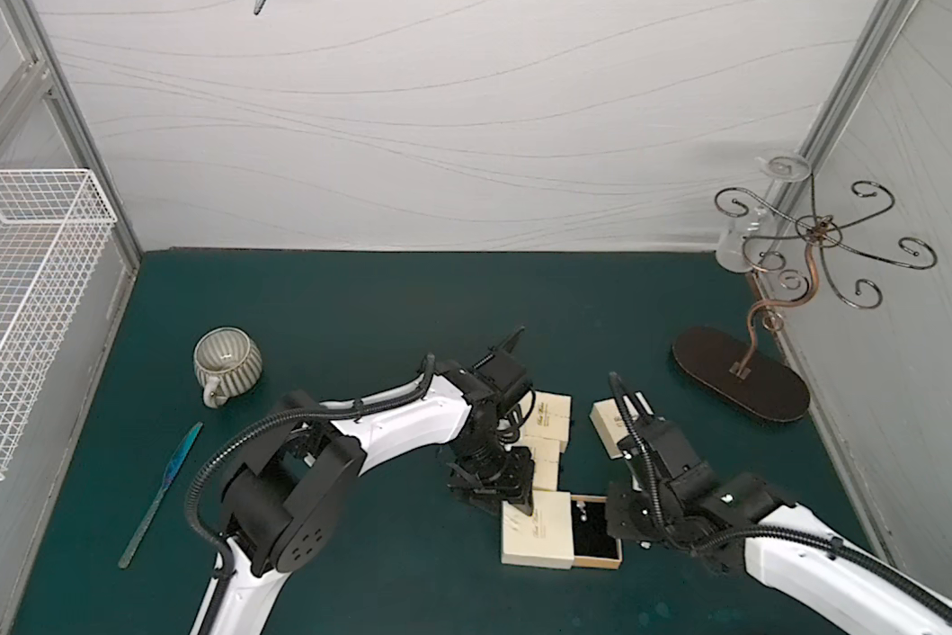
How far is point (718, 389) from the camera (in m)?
1.035
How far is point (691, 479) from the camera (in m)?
0.654
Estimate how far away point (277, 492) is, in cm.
54.8
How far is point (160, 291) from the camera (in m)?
1.196
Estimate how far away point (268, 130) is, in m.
1.071
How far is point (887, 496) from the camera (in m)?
0.955
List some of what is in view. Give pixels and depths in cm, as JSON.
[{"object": "metal jewelry tree stand", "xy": [796, 237], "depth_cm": 82.4}, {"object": "grey ribbed ceramic mug", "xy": [227, 357], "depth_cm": 107.4}]
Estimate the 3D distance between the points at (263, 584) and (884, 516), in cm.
91.1
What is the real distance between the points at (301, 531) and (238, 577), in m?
0.095
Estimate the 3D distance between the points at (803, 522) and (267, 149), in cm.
90.4
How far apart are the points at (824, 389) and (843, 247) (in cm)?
39.6
